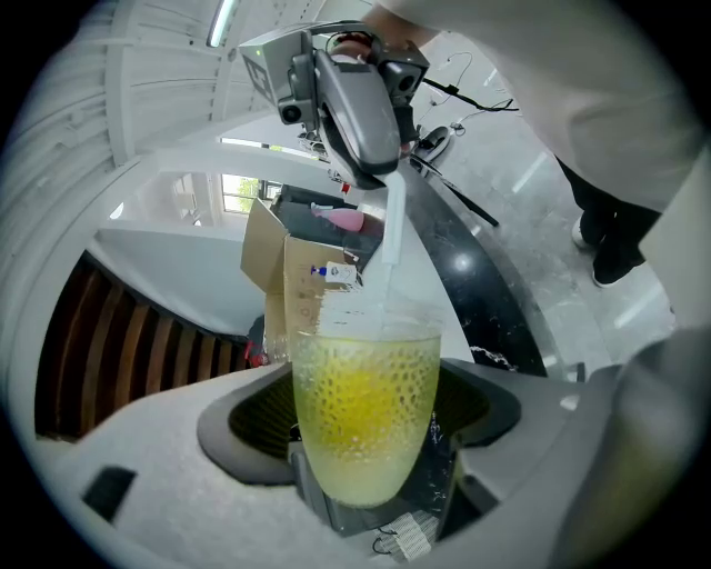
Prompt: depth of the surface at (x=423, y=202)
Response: About 0.35 meters.

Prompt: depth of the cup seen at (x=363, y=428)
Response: About 0.07 meters.

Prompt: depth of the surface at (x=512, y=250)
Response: About 0.79 meters.

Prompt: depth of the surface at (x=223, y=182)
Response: About 3.77 meters.

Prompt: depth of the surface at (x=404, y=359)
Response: About 0.07 meters.

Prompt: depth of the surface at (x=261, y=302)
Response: About 1.37 meters.

